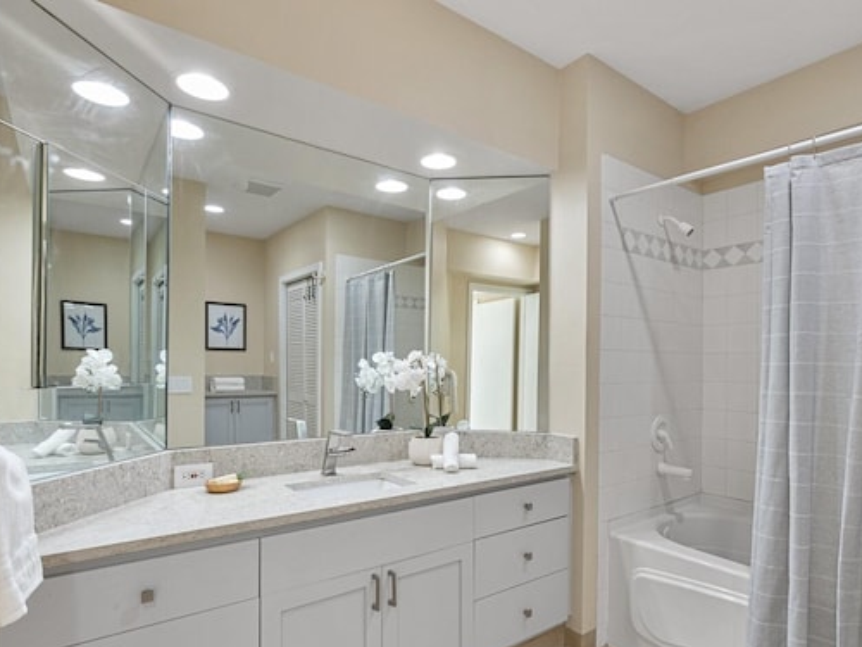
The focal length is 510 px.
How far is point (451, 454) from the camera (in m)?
2.225
